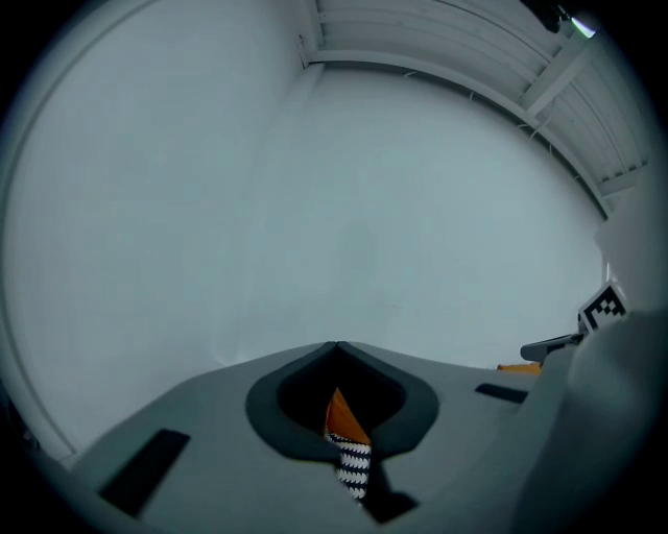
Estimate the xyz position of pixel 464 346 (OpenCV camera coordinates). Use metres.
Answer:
(0.685, 0.421, 0.633)

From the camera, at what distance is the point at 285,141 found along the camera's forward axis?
81.8cm

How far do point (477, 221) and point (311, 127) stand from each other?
1142mm

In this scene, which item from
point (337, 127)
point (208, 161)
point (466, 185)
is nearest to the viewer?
point (208, 161)

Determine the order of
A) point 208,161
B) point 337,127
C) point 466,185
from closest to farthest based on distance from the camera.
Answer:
point 208,161
point 466,185
point 337,127

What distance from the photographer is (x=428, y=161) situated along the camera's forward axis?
28.50 inches

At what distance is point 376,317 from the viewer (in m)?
0.711

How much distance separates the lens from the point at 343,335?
0.723 m

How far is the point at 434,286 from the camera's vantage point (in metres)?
0.685

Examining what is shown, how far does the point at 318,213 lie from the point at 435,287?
2.248 feet

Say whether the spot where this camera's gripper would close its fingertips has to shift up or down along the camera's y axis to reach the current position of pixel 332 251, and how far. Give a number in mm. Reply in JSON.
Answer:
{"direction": "up", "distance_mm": 125}

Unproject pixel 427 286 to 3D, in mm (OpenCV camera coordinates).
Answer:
(447, 94, 690)

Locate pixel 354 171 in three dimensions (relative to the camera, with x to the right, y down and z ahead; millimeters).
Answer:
(108, -512, 768)

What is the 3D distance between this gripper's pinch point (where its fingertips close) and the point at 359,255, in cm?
64.9

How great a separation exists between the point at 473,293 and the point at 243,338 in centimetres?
126.0

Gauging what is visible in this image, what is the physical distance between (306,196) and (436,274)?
771mm

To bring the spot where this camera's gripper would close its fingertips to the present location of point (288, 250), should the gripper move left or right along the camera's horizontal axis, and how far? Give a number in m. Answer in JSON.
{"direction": "left", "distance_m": 0.238}

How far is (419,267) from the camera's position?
2.300ft

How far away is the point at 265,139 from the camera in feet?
2.692

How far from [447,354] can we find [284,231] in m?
1.060

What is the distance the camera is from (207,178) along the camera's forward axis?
557 mm

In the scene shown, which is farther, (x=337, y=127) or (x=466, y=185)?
(x=337, y=127)

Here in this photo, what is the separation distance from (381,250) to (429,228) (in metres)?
0.275

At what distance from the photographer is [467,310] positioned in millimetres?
650

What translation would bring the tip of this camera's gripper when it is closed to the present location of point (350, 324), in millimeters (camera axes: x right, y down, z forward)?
(68, 224, 613)

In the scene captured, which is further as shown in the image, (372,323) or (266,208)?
(266,208)
